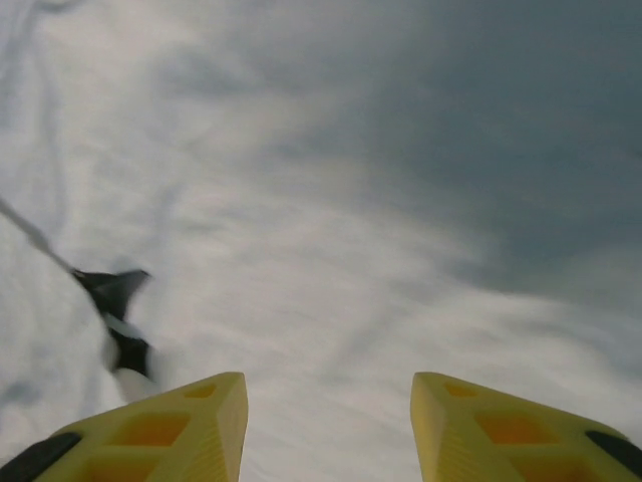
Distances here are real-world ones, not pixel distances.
| the point at (121,140) / the point at (151,271) distance | 5.6 centimeters |
| the point at (397,296) / the point at (527,396) distance | 4.7 centimeters |
| the point at (354,311) / the point at (109,385) distance | 15.1 centimeters |
| the point at (109,385) distance to camera | 20.4 centimeters |
| farthest of the point at (121,140) and the point at (527,396) | the point at (121,140) |
